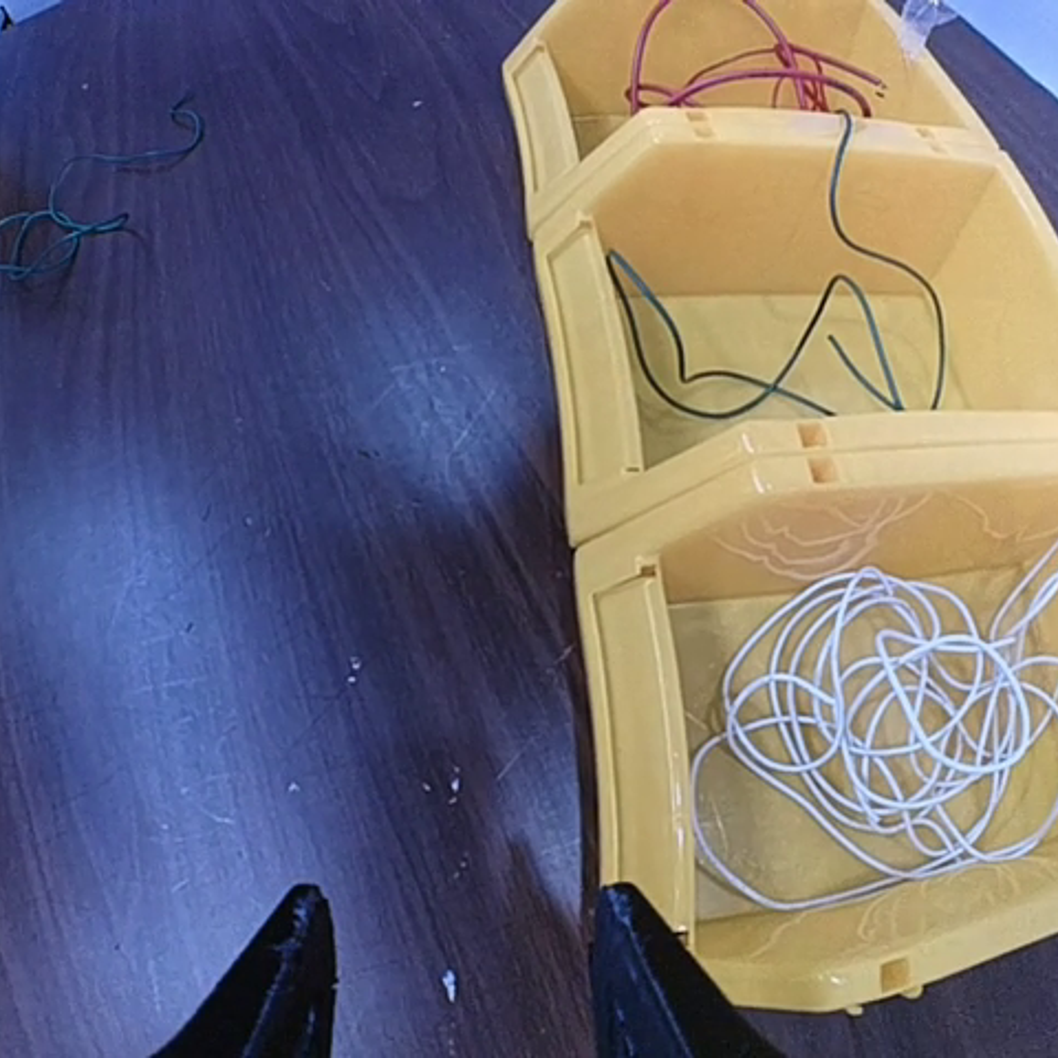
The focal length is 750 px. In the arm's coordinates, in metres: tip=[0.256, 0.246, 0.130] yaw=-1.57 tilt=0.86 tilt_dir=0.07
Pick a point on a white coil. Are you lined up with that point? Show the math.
White coil: pixel (876, 739)
Spot straight below the gripper: (495, 889)
Offset right in the image: about 0.119 m
Offset up in the image: about 0.033 m
Image right, in the arm's axes = (cos(yaw), sin(yaw)) = (cos(-1.57), sin(-1.57)) = (0.001, -1.000)
Image up, in the arm's axes = (-sin(yaw), cos(yaw)) = (1.000, 0.001)
Move = offset right * image right + offset up * image up = 0.119 * (0.001, -1.000) + 0.033 * (1.000, 0.001) = (0.033, -0.119) m
Target = tip + move = (0.256, 0.246) + (0.033, -0.119) = (0.289, 0.127) m
Distance to move = sqrt(0.033^2 + (-0.119)^2) = 0.123 m
Lined up (within 0.02 m)? 0.123 >= 0.02, so no
